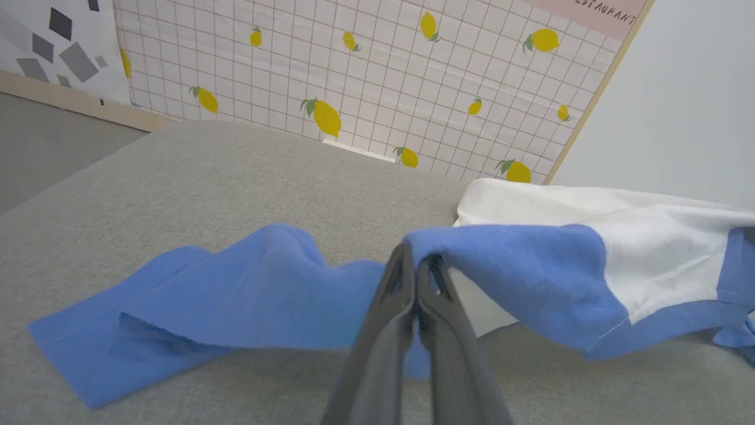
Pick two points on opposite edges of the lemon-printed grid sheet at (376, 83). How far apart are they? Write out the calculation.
Actual size ~ 125.8 cm
Edge pixels: (131, 72), (592, 94)
Size in the image = sqrt((592 - 131)**2 + (94 - 72)**2) = 462 px
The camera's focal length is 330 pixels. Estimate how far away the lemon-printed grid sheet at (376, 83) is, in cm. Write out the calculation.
Distance = focal length * actual size / size in the image = 330 * 125.8 / 462 = 89.9 cm
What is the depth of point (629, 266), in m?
0.19
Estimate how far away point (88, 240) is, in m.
0.23
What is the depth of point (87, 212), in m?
0.26
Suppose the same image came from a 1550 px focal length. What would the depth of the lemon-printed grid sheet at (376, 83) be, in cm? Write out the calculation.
Distance = focal length * actual size / size in the image = 1550 * 125.8 / 462 = 422.1 cm
